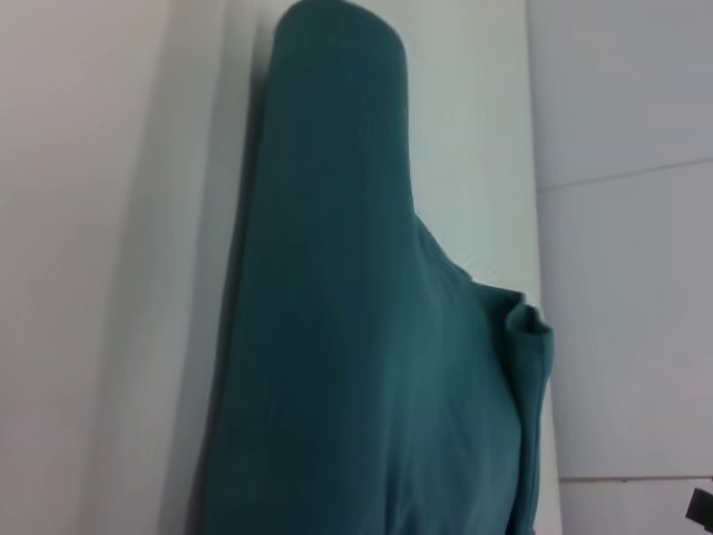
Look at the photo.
Input: What distance is the spot at pixel (27,114) from the camera at? No need to be exact.
Output: 14cm
Input: In the actual world, the spot at pixel (458,227) is how far from the spot at pixel (27,114)? No need to be exact.
Output: 36cm
Input: Please verify whether the lens is less than 7cm from the spot at pixel (85,123). True or false?
Output: false
